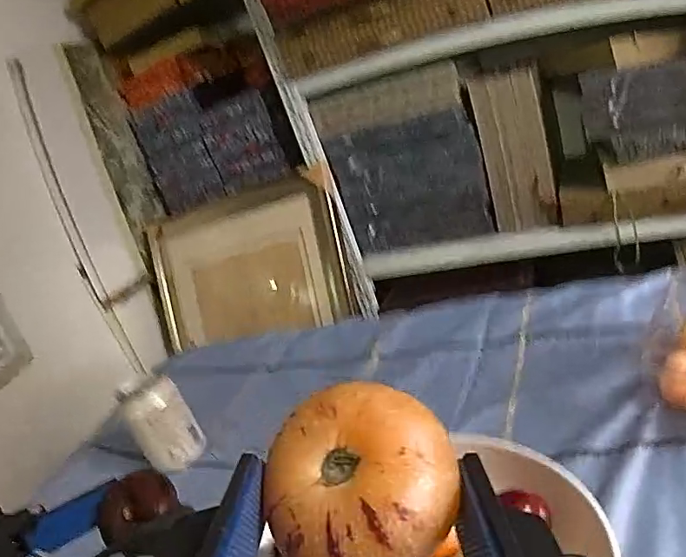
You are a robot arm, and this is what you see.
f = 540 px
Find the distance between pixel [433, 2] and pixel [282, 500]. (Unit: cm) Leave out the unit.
121.2

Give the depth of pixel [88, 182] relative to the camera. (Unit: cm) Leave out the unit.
150.1

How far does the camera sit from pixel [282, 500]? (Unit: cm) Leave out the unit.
10.1

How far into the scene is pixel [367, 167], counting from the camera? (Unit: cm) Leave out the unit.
136.7

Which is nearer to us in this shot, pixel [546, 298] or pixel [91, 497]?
pixel [91, 497]

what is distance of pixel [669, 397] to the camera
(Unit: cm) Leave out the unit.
33.3

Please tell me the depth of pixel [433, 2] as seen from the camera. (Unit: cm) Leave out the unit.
108.4

